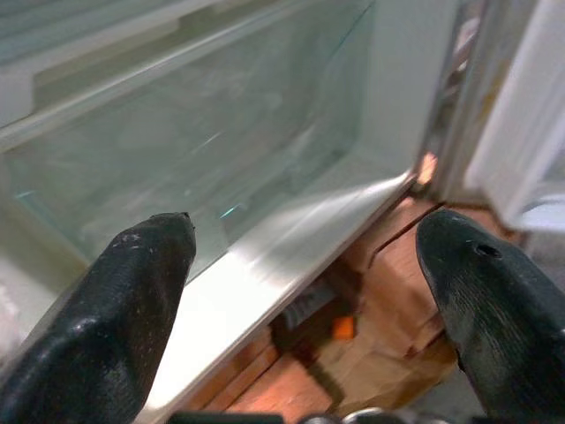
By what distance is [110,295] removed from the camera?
6.0cm

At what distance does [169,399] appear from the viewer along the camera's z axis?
0.315 meters

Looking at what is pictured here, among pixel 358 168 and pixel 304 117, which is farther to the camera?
pixel 358 168

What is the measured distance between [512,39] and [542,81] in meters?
0.047

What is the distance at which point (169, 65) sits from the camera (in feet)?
0.798

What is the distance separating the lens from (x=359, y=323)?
0.585m

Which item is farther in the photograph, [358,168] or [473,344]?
[358,168]

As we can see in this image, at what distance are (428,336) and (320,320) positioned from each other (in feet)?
0.618

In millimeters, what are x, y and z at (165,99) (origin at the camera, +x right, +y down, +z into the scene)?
(-89, -81, 259)

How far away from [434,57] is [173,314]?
364mm

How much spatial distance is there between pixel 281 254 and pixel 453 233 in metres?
0.327

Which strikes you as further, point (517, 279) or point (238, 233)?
point (238, 233)

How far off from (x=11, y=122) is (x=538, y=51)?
1.216 feet

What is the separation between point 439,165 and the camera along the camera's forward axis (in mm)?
436

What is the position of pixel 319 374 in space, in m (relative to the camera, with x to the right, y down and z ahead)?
(0.049, 0.251, 0.547)

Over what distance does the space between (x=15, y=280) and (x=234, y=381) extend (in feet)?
0.919

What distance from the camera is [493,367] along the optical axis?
0.233 ft

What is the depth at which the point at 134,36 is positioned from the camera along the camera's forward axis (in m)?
0.215

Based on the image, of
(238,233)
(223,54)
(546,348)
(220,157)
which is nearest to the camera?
(546,348)

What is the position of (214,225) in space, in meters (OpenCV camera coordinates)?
(-0.076, 0.016, 0.379)

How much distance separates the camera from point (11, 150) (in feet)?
0.668

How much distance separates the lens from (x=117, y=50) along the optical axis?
0.211 meters

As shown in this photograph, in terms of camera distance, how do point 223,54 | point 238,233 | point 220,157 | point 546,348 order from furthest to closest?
point 238,233 → point 220,157 → point 223,54 → point 546,348
